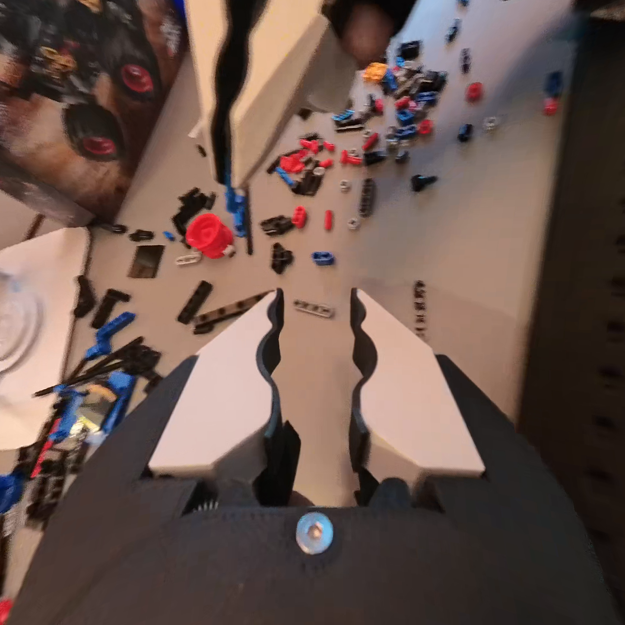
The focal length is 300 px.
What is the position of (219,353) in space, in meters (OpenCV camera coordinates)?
(-0.029, 0.013, 0.094)

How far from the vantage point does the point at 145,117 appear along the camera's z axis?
33.6 centimetres

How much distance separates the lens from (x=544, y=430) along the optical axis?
13.3 centimetres

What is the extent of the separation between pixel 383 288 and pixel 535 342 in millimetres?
88

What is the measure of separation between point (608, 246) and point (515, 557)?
0.541 ft

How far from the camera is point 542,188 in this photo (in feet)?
0.604

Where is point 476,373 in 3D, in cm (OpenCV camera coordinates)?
(9.2, 3.5, 16.4)

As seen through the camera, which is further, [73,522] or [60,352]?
[60,352]

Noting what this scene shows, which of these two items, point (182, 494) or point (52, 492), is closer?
point (182, 494)

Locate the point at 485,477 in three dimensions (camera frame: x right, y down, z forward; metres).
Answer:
(0.035, 0.034, 0.059)

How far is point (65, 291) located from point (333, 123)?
0.303 m

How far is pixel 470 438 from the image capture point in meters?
0.066

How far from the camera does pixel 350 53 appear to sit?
122 millimetres

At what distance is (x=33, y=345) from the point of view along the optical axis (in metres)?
0.296

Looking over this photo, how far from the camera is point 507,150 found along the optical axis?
199 millimetres

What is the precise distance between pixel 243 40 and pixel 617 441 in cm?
22.0

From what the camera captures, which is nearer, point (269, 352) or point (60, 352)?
point (269, 352)

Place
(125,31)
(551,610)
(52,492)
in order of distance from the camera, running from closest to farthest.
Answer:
(551,610) < (52,492) < (125,31)

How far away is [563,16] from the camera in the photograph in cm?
21.7

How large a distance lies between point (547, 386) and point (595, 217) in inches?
3.55

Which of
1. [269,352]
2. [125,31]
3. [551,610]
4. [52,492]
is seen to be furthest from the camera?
[125,31]

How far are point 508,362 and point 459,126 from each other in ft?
0.556

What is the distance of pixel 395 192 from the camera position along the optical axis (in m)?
0.219
